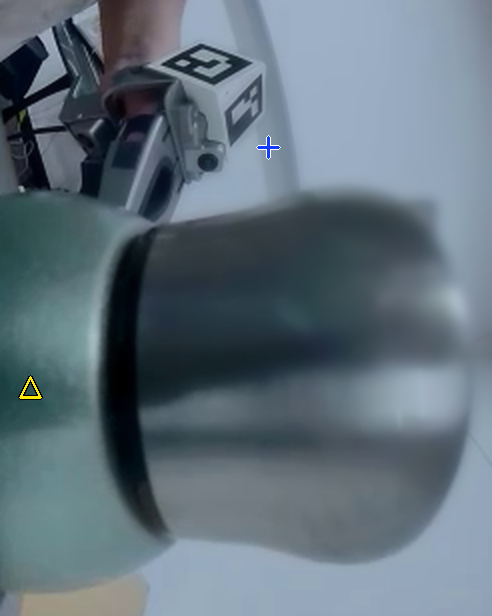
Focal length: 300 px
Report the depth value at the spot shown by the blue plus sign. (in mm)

1742

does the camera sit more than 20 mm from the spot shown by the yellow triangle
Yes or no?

Yes

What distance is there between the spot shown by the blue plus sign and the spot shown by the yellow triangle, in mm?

1939

